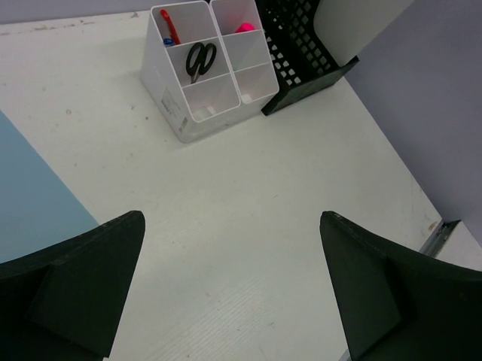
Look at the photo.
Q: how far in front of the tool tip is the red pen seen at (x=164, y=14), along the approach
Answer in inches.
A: 13.4 in.
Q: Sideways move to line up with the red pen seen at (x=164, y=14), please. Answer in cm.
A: Best guess: 9.9 cm to the left.
